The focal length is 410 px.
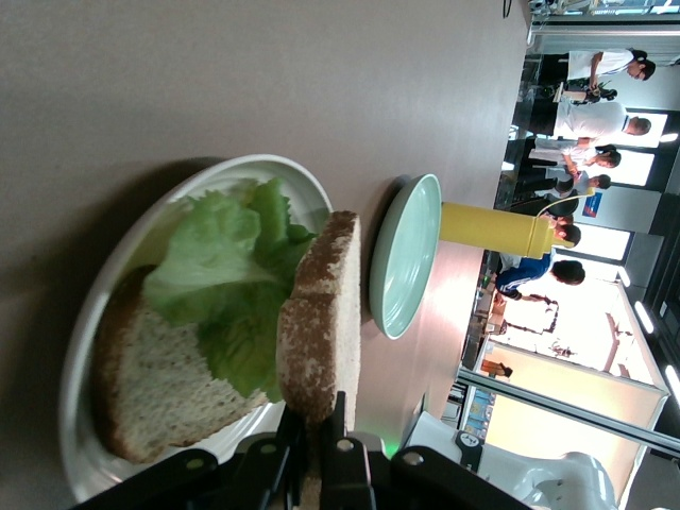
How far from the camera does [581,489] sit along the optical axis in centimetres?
79.3

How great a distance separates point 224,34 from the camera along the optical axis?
0.197 meters

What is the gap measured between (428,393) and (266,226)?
0.946 meters

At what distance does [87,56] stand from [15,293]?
8.6 cm

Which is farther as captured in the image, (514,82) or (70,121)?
(514,82)

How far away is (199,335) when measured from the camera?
0.199m

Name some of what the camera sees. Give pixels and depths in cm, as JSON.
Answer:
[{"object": "bottom bread slice", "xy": [150, 376], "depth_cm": 18.0}, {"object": "ruffled lettuce leaf", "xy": [228, 288], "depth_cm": 17.7}]

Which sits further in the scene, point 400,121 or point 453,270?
point 453,270

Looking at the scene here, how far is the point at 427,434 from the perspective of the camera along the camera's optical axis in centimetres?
88.7

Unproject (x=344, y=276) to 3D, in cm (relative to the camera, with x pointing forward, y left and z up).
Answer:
(15.7, -0.1, -0.7)

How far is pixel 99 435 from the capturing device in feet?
0.560

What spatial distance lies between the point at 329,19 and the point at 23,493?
0.983 feet

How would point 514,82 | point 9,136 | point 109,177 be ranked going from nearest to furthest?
point 9,136
point 109,177
point 514,82

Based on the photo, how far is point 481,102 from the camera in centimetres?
81.9

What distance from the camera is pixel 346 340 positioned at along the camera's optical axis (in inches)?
6.38

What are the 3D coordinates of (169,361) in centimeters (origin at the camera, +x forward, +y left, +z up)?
(18.8, 8.0, -4.7)

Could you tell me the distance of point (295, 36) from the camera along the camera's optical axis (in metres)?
0.246

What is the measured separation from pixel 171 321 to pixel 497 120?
1087 millimetres
